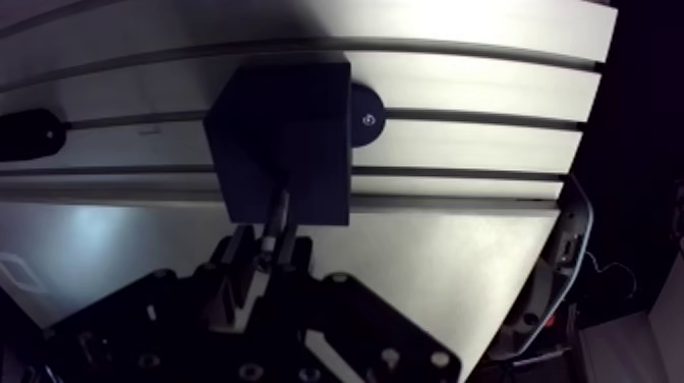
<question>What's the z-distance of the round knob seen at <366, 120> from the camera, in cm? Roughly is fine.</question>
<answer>25 cm from the camera.</answer>
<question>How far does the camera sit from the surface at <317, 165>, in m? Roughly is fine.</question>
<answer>It's roughly 0.21 m from the lens.</answer>
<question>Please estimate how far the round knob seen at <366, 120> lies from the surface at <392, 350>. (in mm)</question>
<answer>I get 181 mm.</answer>
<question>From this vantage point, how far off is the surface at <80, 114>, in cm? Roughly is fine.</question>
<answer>Roughly 27 cm.</answer>
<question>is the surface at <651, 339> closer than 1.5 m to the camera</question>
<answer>No.</answer>
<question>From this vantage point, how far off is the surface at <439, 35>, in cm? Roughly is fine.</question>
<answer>22 cm or so.</answer>
